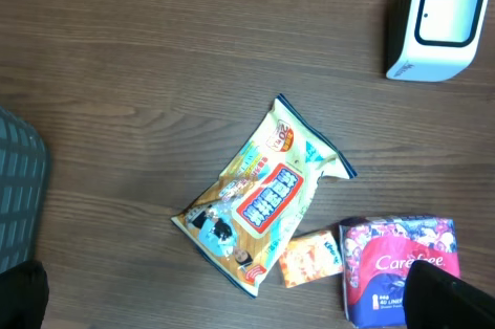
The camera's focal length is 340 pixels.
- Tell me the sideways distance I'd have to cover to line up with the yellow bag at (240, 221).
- right: 0.025m
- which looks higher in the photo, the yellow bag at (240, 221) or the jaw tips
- the yellow bag at (240, 221)
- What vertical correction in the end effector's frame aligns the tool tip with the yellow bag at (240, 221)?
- down: 0.175m
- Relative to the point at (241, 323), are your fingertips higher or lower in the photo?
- higher
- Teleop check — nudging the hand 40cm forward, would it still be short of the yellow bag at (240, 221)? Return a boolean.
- false
